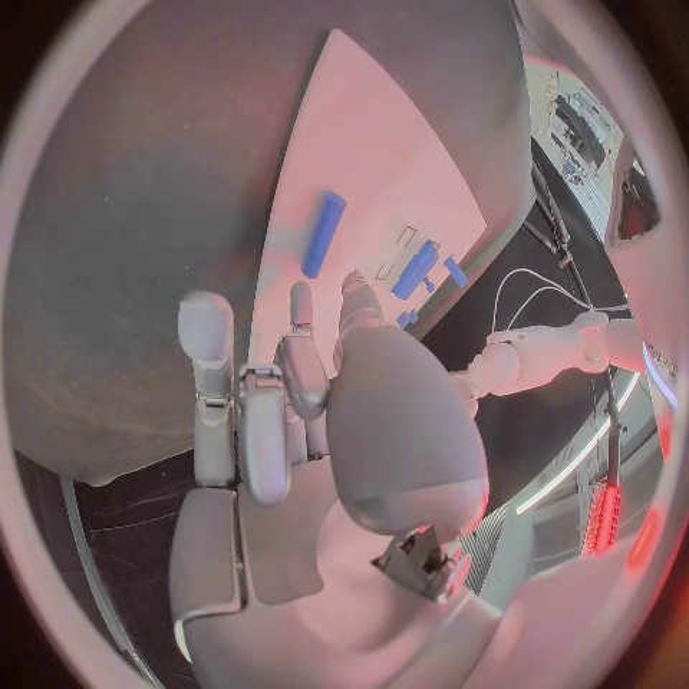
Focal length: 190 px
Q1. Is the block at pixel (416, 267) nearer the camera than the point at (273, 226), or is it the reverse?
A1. the point at (273, 226)

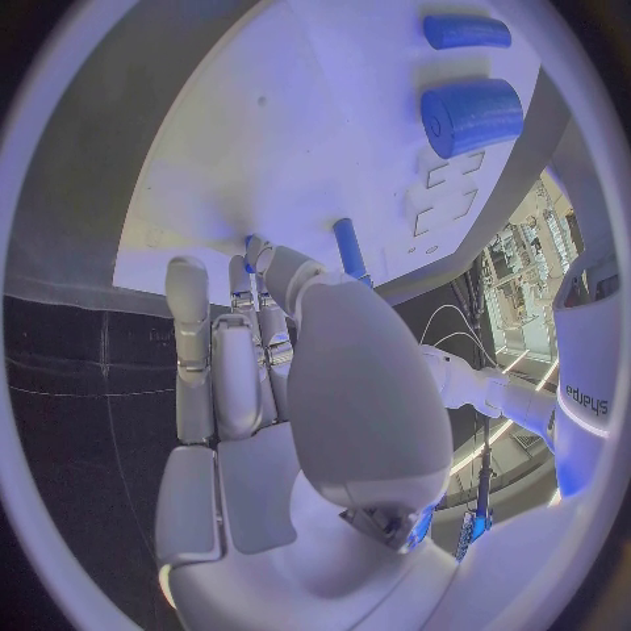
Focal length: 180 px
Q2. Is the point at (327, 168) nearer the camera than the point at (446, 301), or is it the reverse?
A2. the point at (327, 168)

